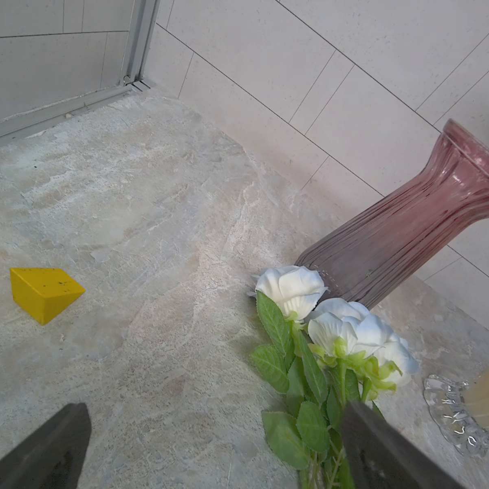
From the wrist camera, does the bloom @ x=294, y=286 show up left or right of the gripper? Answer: Right
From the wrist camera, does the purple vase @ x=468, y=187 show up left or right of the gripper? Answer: Right
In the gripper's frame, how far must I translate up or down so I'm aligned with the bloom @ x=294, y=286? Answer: 6 cm down
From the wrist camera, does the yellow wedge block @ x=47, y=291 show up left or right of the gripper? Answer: Left
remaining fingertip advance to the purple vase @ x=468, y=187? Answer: 16 cm
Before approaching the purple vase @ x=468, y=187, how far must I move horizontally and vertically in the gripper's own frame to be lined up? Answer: 21 cm to the right, then 3 cm up
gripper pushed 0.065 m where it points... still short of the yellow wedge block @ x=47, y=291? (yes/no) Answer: Yes
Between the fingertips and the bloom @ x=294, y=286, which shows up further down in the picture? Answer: The fingertips
